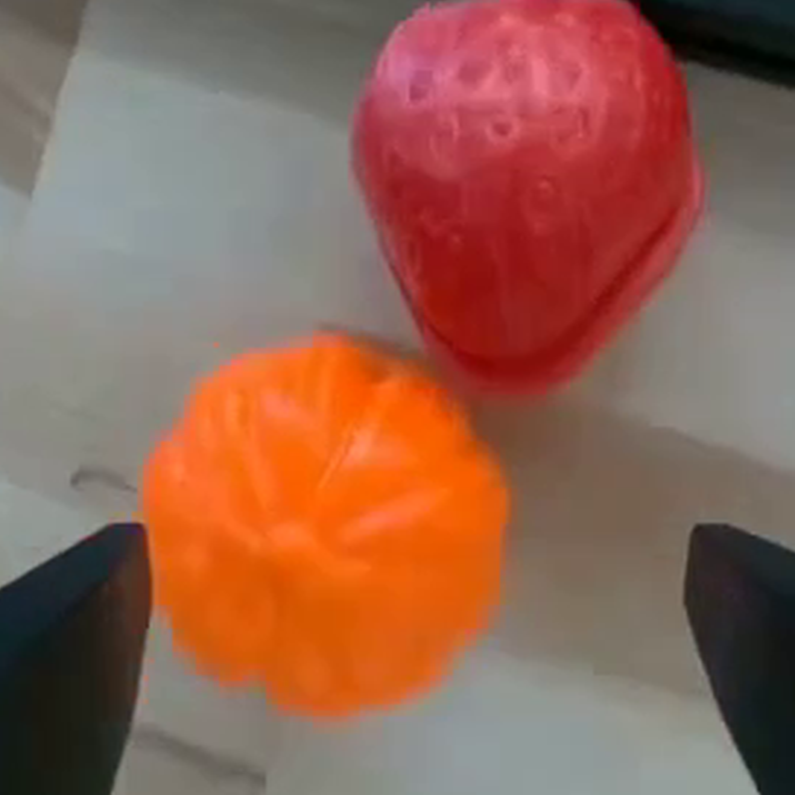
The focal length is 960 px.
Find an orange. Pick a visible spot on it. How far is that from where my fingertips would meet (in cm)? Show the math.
Where the fingertips would meet: pixel (447, 563), depth ≈ 10.9 cm
Orange: pixel (322, 489), depth ≈ 11.6 cm
Ahead = object depth − fingertip depth = 11.6 − 10.9 = 0.7 cm
Right of the fingertips ≈ -1.4 cm
Down from the fingertips ≈ -0.8 cm
Distance = √(ahead² + right² + down²) = √(0.7² + (-1.4)² + (-0.8)²) = 1.8 cm
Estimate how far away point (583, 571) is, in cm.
14.5
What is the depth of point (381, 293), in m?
0.150
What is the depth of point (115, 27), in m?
0.157
